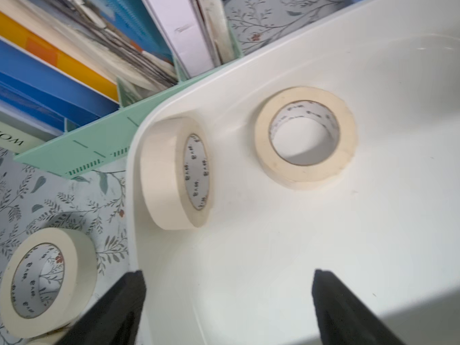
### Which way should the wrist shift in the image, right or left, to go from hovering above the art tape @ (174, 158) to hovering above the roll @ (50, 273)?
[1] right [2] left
[2]

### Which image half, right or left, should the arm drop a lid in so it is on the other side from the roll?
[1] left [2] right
[2]

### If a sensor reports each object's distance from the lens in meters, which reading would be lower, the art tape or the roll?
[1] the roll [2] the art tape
[2]

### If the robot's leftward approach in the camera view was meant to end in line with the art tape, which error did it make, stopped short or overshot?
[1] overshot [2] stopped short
[2]

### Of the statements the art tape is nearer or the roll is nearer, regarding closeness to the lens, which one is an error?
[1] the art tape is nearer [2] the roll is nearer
[2]

